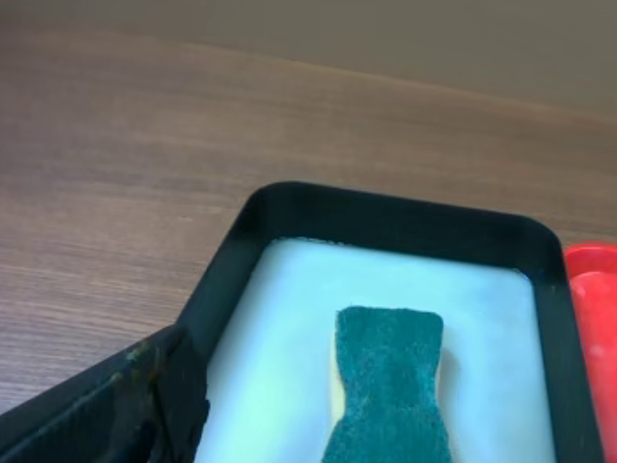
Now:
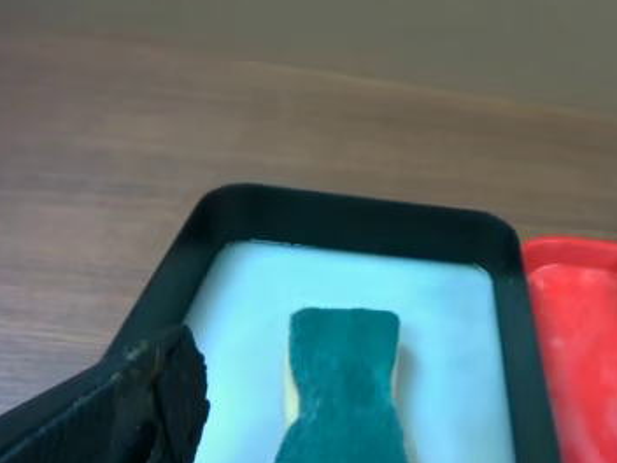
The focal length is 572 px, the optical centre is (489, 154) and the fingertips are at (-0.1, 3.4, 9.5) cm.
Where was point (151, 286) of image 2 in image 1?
[205, 279]
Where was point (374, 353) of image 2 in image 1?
[418, 353]
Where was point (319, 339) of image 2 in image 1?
[365, 337]
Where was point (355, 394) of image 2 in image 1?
[401, 393]
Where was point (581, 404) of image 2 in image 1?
out of view
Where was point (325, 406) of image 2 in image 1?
[371, 404]
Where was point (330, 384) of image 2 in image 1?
[376, 383]
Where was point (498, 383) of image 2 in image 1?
[539, 389]
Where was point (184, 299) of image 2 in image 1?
[234, 292]
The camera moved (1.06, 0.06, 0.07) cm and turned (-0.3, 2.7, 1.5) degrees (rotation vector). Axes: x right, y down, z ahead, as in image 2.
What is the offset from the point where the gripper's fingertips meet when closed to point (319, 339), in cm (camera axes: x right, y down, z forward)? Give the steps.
In image 1: (365, 337)
Lens distortion: small
Corrected for the turn = (365, 337) rotated by (0.3, -2.7, -1.5) degrees = (342, 339)
Disparity in x = 342 - 319 = 23 px
Pixels from centre = 342 - 489 = -147 px
Depth = (focal length * move right - pixels from centre * move ahead) / disparity = (572 * 1.06 - (-147) * 0.07) / 23 = (606.32 - (-10.29)) / 23 = 616.61 / 23 = 26.8 cm
Right of the camera = (x - centre x) * depth / focal length = (319 - 489) * 26.8 / 572 = -8.0 cm
Down from the camera = (y - centre y) * depth / focal length = (339 - 154) * 26.8 / 572 = 8.7 cm
Offset = (right, down, depth) - fingertips = (-8.0, 8.7, 26.8) - (-0.1, 3.4, 9.5) = (-7.9, 5.3, 17.3) cm
Between the fingers? no
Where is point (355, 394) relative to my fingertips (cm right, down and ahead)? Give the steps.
In image 1: (401, 393)
Lens distortion: small
Corrected for the turn = (401, 393) rotated by (0.3, -2.7, -1.5) degrees = (380, 394)
Disparity in x = 380 - 355 = 25 px
Pixels from centre = 380 - 489 = -109 px
Depth = (focal length * move right - pixels from centre * move ahead) / disparity = (572 * 1.06 - (-109) * 0.07) / 25 = (606.32 - (-7.63)) / 25 = 613.95 / 25 = 24.6 cm
Right of the camera = (x - centre x) * depth / focal length = (355 - 489) * 24.6 / 572 = -5.8 cm
Down from the camera = (y - centre y) * depth / focal length = (394 - 154) * 24.6 / 572 = 10.3 cm
Offset = (right, down, depth) - fingertips = (-5.8, 10.3, 24.6) - (-0.1, 3.4, 9.5) = (-5.7, 6.9, 15.1) cm
Between the fingers? no
